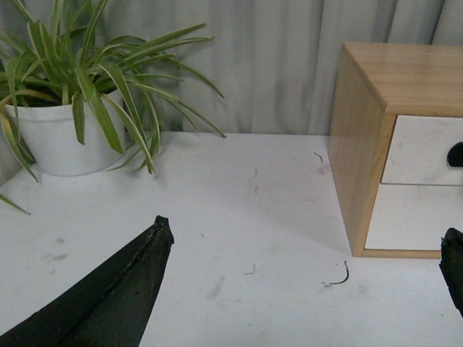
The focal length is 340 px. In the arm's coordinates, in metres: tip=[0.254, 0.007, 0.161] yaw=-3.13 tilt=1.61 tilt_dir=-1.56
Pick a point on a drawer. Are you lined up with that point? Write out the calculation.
Drawer: pixel (423, 150)
Spot straight below the gripper: below the picture
Gap right in the picture ≈ 0.149 m
Gap up in the picture ≈ 0.222 m
Picture right, in the arm's axes = (cos(yaw), sin(yaw)) = (cos(-3.13), sin(-3.13)) = (-1.000, -0.012)
Picture up, in the arm's axes = (-sin(yaw), cos(yaw)) = (0.012, -1.000)
Move = gap right * picture right + gap up * picture up = 0.149 * (-1.000, -0.012) + 0.222 * (0.012, -1.000) = (-0.146, -0.224) m
Target = tip + move = (0.254, 0.007) + (-0.146, -0.224) = (0.108, -0.217) m
Distance to move = sqrt((-0.146)^2 + (-0.224)^2) = 0.267 m
Lined up (within 0.02 m)? 0.267 >= 0.02, so no
